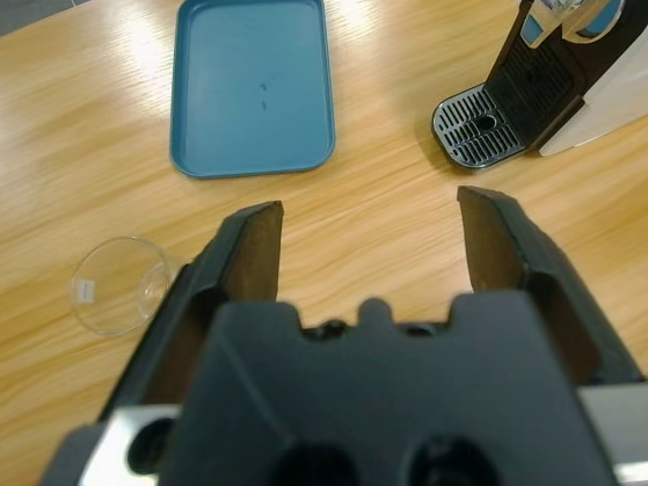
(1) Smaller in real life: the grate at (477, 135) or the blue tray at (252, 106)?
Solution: The grate.
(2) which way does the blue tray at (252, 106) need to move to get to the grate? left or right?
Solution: Right.
